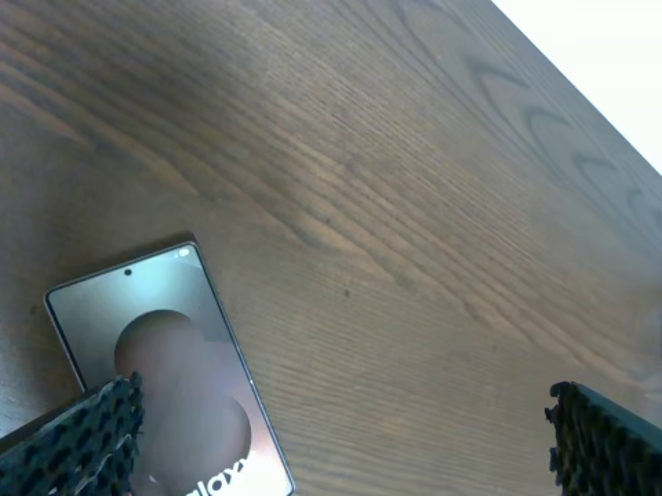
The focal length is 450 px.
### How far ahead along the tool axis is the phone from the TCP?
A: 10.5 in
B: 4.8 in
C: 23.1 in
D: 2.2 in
B

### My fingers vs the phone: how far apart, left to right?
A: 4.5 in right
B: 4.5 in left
B

